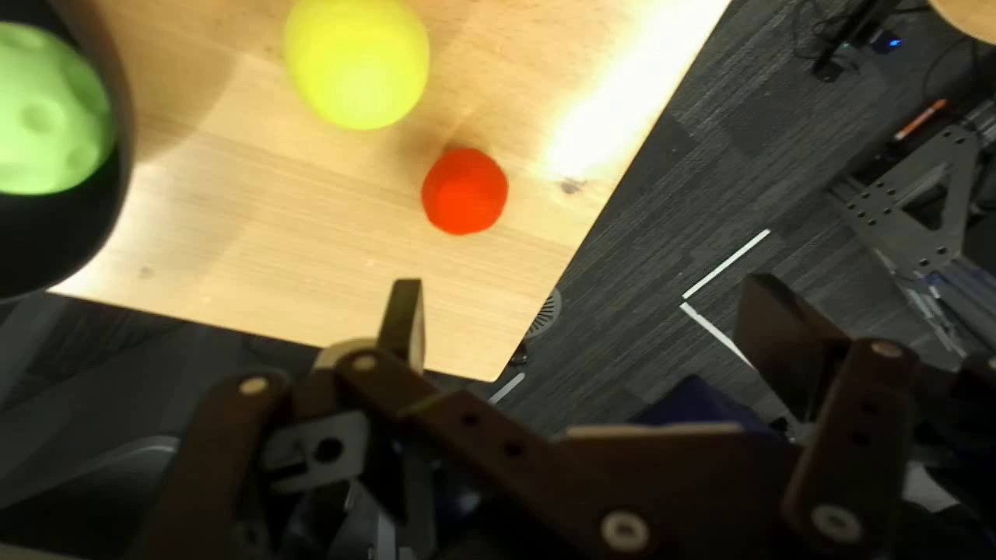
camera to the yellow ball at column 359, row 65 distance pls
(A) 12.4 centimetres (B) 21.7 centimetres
B
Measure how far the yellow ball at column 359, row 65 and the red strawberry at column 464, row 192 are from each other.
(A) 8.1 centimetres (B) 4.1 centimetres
A
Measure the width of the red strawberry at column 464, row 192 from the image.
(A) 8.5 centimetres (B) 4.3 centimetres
B
